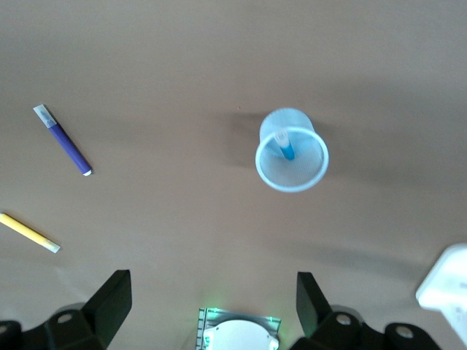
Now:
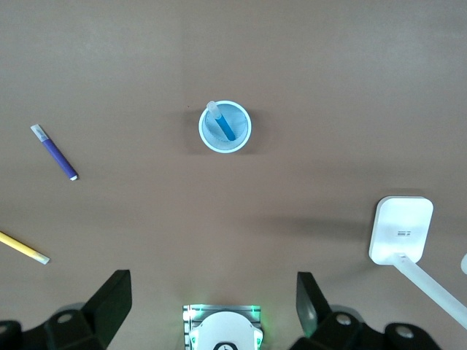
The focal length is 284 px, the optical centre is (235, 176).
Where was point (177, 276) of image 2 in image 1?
[198, 282]
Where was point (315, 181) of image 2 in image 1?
[379, 215]
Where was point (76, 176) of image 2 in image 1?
[91, 171]
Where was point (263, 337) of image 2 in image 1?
[279, 347]
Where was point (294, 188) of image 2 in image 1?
[351, 219]
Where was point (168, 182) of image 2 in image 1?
[201, 192]
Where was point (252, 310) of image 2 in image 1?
[271, 321]
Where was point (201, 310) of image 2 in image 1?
[218, 313]
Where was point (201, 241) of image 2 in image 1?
[229, 255]
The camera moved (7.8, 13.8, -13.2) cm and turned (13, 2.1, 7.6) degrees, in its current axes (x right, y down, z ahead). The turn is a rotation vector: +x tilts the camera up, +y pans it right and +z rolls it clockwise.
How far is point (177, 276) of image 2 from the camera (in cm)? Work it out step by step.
Match in image 1: (198, 282)
Lens distortion: small
With the camera's turn undone = (198, 282) rotated by (-13, -2.1, -7.6) degrees = (203, 370)
Shift in y = 370 - 276 = 94 px
Pixels from centre = 370 - 176 = 194 px
Depth = (focal length · move down - pixels from centre · move ahead) / shift = (284 · 13.8 - 194 · (-13.2)) / 94 = (3919.2 - (-2560.8)) / 94 = 6480 / 94 = 68.9 cm
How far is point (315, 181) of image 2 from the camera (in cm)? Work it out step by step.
Match in image 1: (379, 215)
Lens distortion: small
With the camera's turn undone = (379, 215) rotated by (-13, -2.1, -7.6) degrees = (381, 262)
Shift in y = 262 - 181 = 81 px
Pixels from centre = 262 - 176 = 86 px
Depth = (focal length · move down - pixels from centre · move ahead) / shift = (284 · 13.8 - 86 · (-13.2)) / 81 = (3919.2 - (-1135.2)) / 81 = 5054.4 / 81 = 62.4 cm
